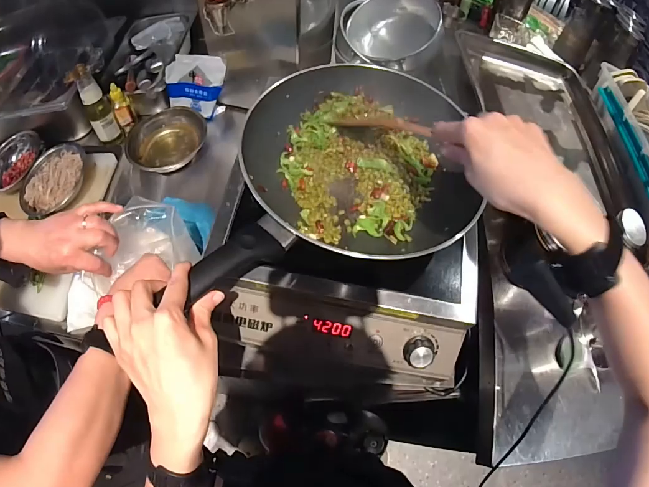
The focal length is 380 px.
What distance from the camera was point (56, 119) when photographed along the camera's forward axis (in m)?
0.642

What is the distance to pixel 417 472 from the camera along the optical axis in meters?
1.204

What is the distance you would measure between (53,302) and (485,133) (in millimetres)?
647

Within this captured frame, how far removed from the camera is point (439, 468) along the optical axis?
3.946 ft

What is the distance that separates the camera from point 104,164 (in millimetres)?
641

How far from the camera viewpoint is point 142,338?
25.5cm

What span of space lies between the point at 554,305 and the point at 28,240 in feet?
1.819

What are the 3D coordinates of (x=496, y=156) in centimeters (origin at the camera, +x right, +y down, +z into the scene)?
(13.1, -6.7, 26.4)

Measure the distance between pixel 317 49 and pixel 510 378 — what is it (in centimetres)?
69.7

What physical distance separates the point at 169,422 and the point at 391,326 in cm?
29.7

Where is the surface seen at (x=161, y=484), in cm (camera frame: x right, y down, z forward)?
(-13.4, 20.3, 25.4)

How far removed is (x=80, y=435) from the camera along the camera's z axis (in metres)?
0.250

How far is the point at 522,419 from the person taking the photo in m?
0.418

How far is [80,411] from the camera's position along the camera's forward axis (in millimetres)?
260

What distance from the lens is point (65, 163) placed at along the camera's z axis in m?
0.582

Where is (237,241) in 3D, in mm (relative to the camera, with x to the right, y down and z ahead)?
(-82, -2, 356)
